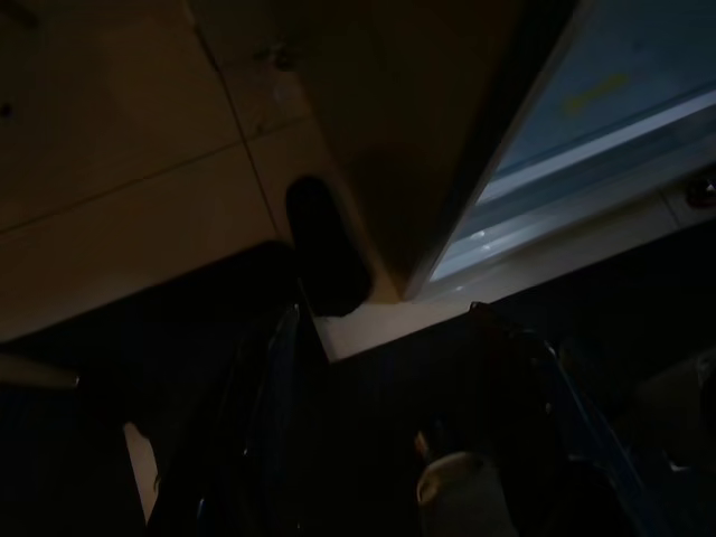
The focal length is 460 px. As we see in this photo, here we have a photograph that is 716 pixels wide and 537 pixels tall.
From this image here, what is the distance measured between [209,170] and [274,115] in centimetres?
12.8

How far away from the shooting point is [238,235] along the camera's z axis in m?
0.654

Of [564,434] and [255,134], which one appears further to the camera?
[255,134]

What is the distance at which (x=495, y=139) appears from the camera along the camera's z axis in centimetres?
21.6

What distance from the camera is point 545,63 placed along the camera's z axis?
0.167 m

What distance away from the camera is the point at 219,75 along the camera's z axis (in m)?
0.709

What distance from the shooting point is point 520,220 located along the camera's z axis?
0.553 m

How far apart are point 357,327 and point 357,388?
82 millimetres

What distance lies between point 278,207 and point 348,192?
0.105 m

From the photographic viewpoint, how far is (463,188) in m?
0.267

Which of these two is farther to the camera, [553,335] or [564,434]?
[553,335]

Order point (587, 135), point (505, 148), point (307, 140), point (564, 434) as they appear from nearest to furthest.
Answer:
1. point (564, 434)
2. point (505, 148)
3. point (587, 135)
4. point (307, 140)

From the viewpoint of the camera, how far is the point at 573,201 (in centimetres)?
55.7

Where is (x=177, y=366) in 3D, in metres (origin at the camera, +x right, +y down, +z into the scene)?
(-0.247, 0.132, 0.607)

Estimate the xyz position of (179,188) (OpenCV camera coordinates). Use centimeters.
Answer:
(-26.8, -11.6, 66.8)

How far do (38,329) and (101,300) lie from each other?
87 mm

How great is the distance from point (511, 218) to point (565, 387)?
49.3 cm

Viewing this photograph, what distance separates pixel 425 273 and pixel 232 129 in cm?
39.5

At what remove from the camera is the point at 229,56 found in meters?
0.713

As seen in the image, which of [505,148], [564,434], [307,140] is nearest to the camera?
[564,434]

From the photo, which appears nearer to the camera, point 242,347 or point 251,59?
point 242,347

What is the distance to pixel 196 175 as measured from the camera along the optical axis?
26.48 inches

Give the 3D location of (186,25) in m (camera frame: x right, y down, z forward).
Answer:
(-0.286, -0.393, 0.737)
